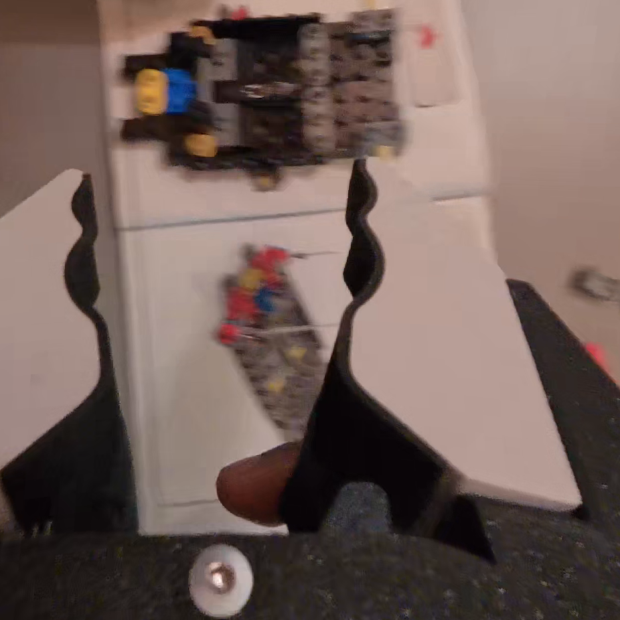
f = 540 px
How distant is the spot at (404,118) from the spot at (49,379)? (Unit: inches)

about 6.2 inches

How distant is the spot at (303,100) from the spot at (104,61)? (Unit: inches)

about 3.0 inches

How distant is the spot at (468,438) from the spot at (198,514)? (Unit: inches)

about 5.6 inches

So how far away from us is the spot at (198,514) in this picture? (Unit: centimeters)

about 19.4 centimeters

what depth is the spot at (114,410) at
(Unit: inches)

about 3.0 inches

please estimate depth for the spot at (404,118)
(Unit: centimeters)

about 19.0 centimeters

